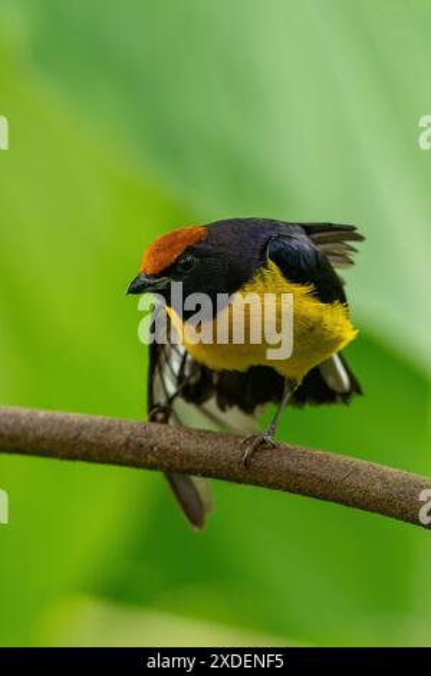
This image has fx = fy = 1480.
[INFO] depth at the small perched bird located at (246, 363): 39.1 cm
